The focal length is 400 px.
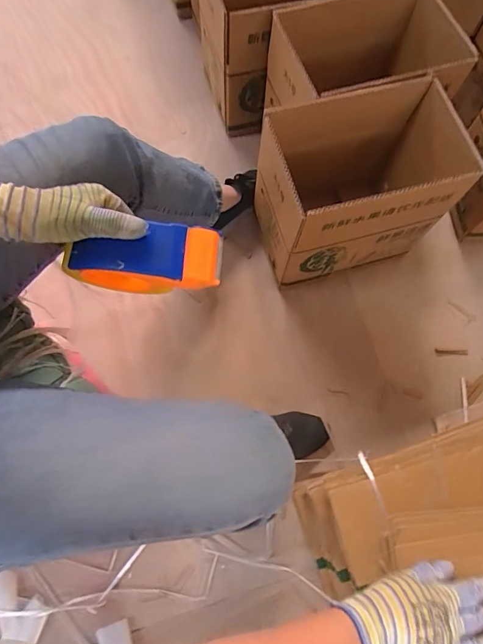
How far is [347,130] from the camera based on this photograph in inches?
29.03

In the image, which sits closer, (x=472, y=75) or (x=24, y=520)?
(x=24, y=520)

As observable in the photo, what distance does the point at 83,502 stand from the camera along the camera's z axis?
1.081 feet

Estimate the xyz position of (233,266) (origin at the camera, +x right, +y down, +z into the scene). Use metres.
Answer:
(-0.018, -0.126, 0.916)

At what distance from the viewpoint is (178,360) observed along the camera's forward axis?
2.795 feet

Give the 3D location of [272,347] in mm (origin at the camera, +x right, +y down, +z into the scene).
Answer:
(67, 55, 860)

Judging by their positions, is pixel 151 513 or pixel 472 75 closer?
pixel 151 513

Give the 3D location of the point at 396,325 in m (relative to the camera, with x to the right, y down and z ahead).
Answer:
(0.340, 0.008, 0.867)

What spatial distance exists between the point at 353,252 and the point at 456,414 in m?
0.393

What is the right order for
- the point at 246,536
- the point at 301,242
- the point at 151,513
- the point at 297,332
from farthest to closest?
the point at 297,332
the point at 246,536
the point at 301,242
the point at 151,513

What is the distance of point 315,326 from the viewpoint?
0.879m

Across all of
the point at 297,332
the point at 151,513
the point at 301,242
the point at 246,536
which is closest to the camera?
the point at 151,513

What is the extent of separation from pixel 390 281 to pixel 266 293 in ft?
0.909

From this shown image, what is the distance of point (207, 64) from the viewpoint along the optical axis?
1067 mm

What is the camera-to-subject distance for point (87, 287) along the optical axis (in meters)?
0.887

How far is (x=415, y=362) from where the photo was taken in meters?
0.845

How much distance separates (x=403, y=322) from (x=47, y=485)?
75.3 cm

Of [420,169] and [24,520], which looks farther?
[420,169]

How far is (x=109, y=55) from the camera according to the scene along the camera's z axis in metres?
1.217

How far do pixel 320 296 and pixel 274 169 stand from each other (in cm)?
32.9

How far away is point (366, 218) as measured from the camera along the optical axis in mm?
647

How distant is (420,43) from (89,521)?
95.4 centimetres

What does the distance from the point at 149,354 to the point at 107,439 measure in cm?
52.2
